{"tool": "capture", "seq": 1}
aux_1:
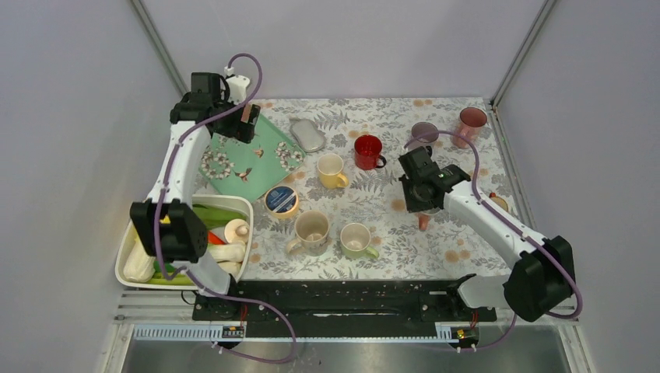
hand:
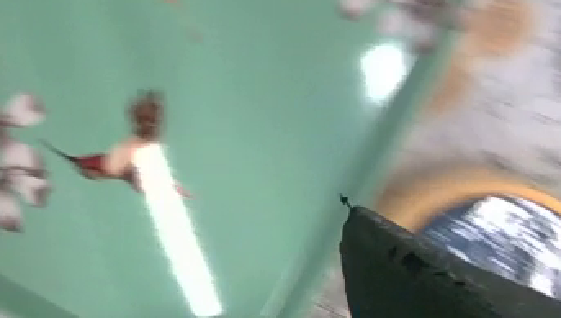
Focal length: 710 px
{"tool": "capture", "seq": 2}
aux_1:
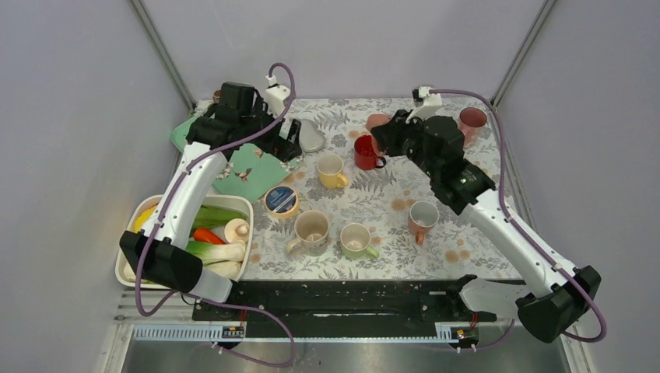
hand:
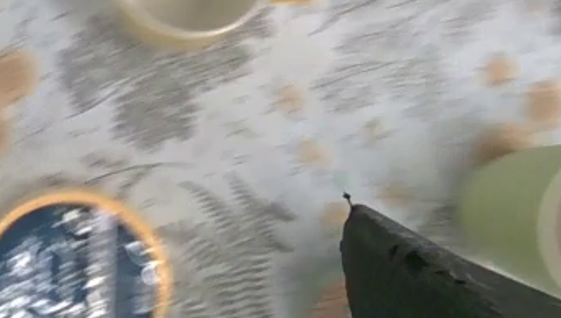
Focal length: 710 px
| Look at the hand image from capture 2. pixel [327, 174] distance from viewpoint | 17 inches |
